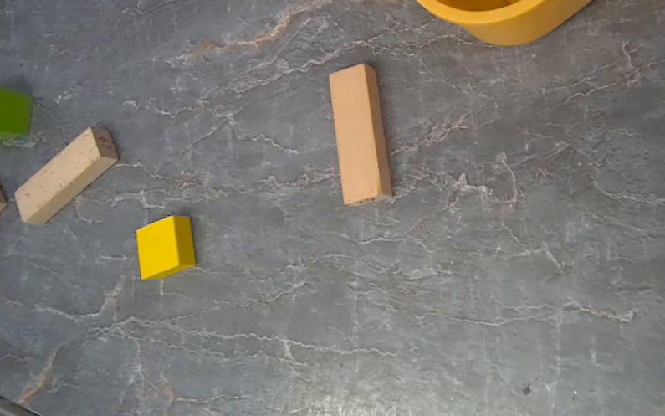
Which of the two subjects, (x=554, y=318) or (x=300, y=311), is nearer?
(x=554, y=318)

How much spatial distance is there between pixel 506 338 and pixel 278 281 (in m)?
0.143

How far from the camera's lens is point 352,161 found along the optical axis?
1.083ft

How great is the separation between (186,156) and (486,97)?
0.682 feet

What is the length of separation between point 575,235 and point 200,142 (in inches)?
9.94

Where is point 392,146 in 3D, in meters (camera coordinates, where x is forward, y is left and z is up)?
(0.333, -0.038, 0.034)

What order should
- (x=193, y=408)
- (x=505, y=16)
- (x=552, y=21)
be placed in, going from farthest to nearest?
1. (x=193, y=408)
2. (x=552, y=21)
3. (x=505, y=16)

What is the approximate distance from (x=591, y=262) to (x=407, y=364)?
0.371 feet

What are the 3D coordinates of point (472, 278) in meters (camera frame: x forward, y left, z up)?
(0.302, -0.077, -0.035)

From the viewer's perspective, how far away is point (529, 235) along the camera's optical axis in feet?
0.944

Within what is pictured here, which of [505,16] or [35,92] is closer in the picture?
[505,16]

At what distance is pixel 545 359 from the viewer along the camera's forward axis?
10.97 inches

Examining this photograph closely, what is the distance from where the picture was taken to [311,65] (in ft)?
1.206

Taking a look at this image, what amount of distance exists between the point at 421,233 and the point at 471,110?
7.1cm

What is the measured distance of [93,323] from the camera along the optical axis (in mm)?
435

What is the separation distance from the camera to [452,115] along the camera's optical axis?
1.037 feet

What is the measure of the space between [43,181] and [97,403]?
14.5 centimetres

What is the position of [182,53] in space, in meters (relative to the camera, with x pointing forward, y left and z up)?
(0.423, 0.098, 0.102)

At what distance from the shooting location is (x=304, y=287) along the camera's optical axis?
35.5cm

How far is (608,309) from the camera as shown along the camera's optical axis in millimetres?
264

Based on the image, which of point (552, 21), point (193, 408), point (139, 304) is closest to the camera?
point (552, 21)

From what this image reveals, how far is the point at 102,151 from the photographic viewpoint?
0.433 meters
